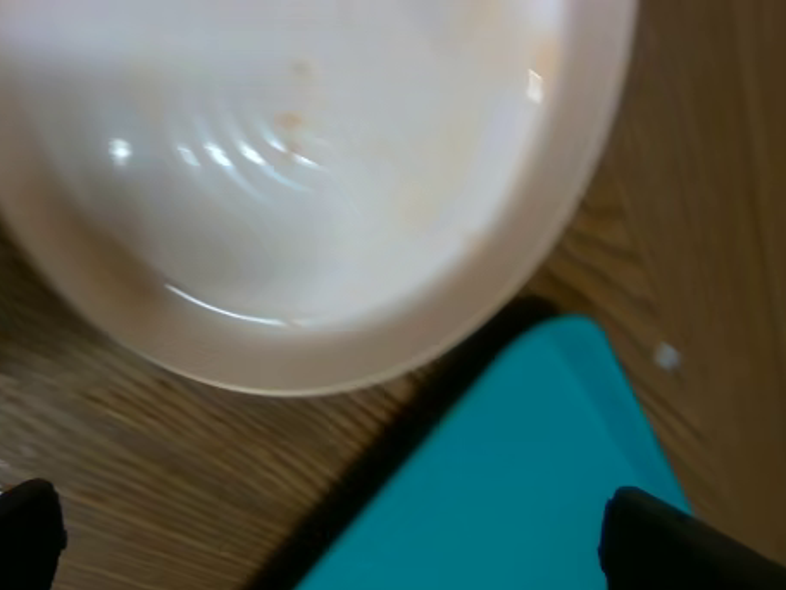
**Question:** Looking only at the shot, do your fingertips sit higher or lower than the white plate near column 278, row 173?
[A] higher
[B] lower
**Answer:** B

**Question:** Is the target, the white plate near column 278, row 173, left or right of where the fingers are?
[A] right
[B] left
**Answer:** B

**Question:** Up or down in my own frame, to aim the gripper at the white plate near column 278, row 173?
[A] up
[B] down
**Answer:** A

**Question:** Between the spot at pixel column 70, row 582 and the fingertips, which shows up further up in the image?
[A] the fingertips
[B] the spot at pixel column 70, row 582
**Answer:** A

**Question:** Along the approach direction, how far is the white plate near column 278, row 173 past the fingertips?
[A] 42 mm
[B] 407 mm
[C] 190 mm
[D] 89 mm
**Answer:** D

